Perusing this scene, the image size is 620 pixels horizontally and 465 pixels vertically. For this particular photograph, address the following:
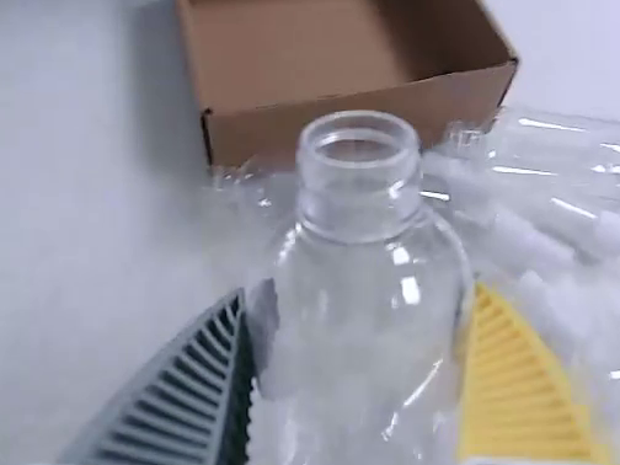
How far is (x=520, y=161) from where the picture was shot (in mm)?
295

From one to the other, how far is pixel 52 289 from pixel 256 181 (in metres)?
0.106

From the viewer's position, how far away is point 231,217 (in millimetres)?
275

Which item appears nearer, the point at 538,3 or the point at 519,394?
the point at 519,394

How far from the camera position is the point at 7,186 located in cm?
28.2

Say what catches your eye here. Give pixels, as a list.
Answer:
- clear plastic bottle [365, 270]

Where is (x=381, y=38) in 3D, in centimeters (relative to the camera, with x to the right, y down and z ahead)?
(4.6, -12.3, 34.8)

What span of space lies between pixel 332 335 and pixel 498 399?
39mm

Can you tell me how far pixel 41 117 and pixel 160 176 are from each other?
0.079m

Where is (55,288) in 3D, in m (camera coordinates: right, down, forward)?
(-0.113, 0.025, 0.255)

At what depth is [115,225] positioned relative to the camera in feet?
0.885

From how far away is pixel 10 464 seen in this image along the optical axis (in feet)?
0.726

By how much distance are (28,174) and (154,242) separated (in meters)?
0.079

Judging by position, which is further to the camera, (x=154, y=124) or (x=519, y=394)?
(x=154, y=124)

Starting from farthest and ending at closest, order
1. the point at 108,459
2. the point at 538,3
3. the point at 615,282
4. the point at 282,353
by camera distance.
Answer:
the point at 538,3 → the point at 615,282 → the point at 282,353 → the point at 108,459

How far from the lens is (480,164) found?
11.48 inches

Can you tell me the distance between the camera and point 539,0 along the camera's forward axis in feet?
1.202

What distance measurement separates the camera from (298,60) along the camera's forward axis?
0.336m
